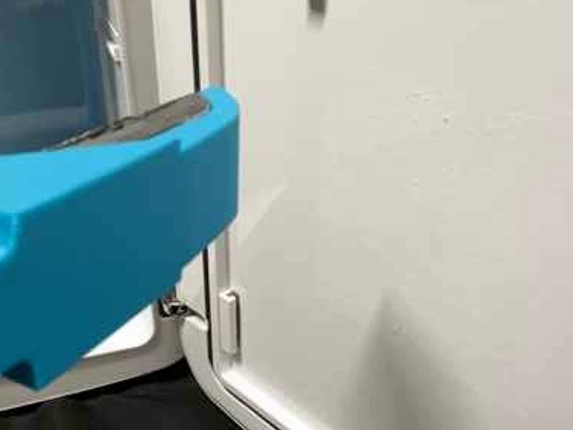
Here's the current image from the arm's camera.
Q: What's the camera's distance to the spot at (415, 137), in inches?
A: 8.4 in
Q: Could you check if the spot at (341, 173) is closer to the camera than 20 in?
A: yes
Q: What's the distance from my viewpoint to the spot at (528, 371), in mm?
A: 212 mm
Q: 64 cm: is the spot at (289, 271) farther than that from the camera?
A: no
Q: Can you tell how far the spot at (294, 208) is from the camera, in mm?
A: 264 mm
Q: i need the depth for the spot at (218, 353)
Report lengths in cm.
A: 33.2 cm
